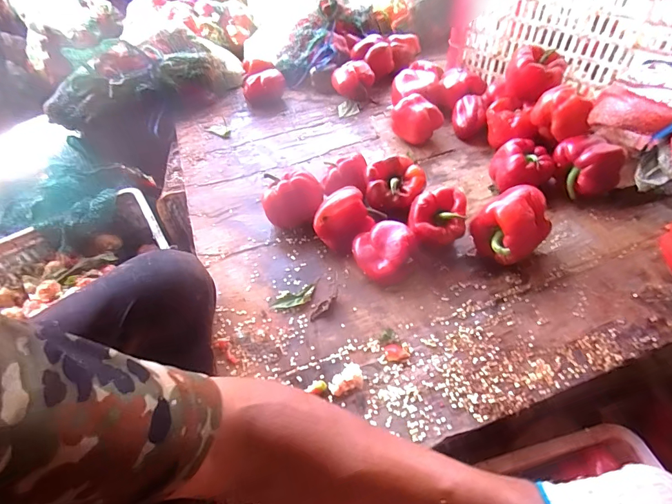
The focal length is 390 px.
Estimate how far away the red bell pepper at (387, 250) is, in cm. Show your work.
Edges: (358, 266), (412, 232)
Actual span ≈ 9.6 cm
Apparent span = √((412 − 358)² + (266 − 232)²) = 64 px
Distance = focal length × actual span / apparent span = 390 × 9.6 / 64 = 58.5 cm
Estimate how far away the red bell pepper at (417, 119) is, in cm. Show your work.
Edges: (393, 105), (430, 138)
Actual span ≈ 10.1 cm
Apparent span = √((430 − 393)² + (138 − 105)²) = 50 px
Distance = focal length × actual span / apparent span = 390 × 10.1 / 50 = 78.8 cm
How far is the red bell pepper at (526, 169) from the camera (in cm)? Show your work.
Edges: (489, 166), (555, 165)
Actual span ≈ 11.6 cm
Apparent span = √((555 − 489)² + (166 − 165)²) = 66 px
Distance = focal length × actual span / apparent span = 390 × 11.6 / 66 = 68.5 cm
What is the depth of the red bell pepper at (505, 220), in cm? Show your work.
Edges: (477, 252), (546, 200)
Actual span ≈ 12.7 cm
Apparent span = √((546 − 477)² + (252 − 200)²) = 86 px
Distance = focal length × actual span / apparent span = 390 × 12.7 / 86 = 57.6 cm
